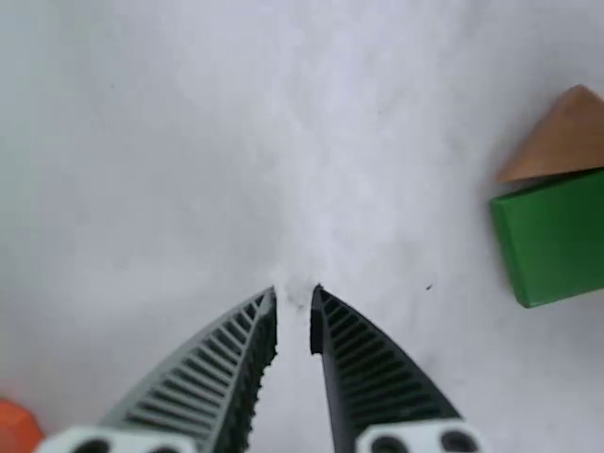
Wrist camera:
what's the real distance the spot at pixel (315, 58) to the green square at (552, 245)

Approximately 8.8cm.

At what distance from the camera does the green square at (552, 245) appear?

Approximately 12.3cm.

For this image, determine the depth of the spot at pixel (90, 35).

Approximately 13.2cm.

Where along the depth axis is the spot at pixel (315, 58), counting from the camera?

Approximately 12.8cm.

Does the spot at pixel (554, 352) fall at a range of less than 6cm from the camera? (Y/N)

N.

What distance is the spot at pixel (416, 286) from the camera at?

Approximately 13.8cm.

